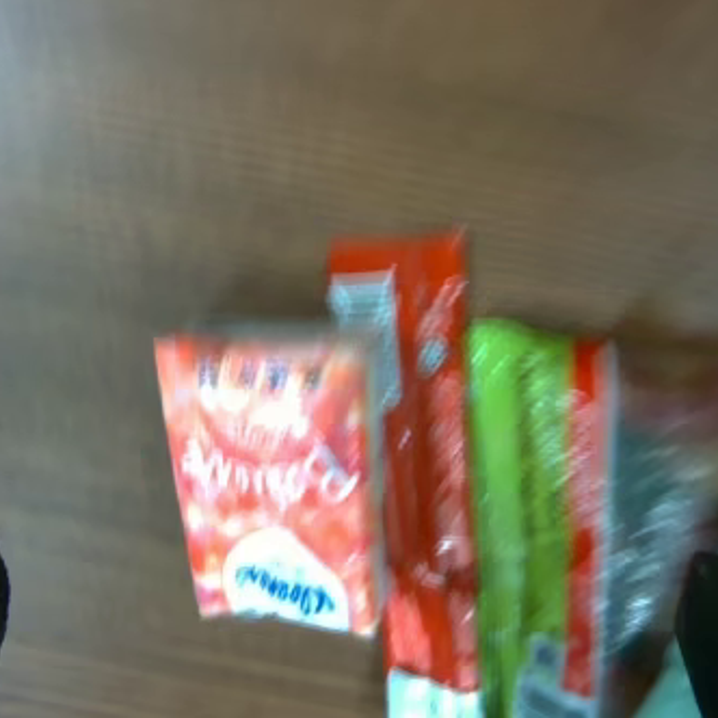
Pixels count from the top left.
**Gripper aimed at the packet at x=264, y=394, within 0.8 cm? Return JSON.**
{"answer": false}

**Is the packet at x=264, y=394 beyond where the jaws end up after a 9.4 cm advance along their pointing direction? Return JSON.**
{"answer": false}

